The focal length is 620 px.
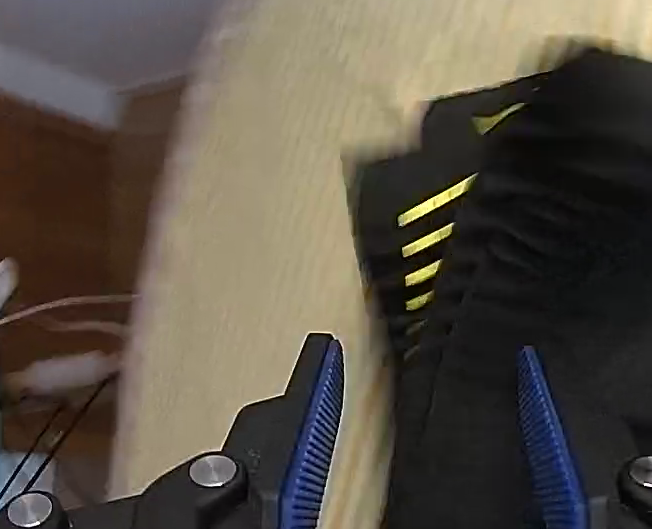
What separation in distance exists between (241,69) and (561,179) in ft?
0.77

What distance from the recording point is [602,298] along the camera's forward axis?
128 mm

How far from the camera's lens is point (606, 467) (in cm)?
7.7

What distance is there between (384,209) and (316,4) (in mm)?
154

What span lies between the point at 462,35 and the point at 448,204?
7.7 centimetres

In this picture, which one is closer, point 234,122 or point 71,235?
point 234,122

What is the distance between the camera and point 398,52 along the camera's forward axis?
222mm

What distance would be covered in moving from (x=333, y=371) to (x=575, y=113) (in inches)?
2.91

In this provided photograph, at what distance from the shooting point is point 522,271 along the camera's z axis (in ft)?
0.45

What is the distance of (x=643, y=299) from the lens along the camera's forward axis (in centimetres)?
12.2

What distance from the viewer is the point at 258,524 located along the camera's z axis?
76 mm

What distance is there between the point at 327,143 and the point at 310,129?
0.01 metres

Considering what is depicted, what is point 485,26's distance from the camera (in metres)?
0.19

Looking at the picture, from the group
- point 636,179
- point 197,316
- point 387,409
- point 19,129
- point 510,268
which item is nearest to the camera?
point 636,179

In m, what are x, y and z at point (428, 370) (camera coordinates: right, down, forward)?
(0.025, 0.027, 0.153)

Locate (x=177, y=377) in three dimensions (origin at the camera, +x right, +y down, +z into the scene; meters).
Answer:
(-0.076, 0.058, 0.306)

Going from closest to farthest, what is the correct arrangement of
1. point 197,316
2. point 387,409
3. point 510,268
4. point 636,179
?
point 636,179 → point 510,268 → point 387,409 → point 197,316

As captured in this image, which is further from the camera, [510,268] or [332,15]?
[332,15]

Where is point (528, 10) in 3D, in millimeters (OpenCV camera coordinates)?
(63, -80, 176)

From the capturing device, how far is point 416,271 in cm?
15.9

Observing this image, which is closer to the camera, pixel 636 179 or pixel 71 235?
pixel 636 179

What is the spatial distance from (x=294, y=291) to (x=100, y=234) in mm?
1263

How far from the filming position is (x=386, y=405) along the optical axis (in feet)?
0.63
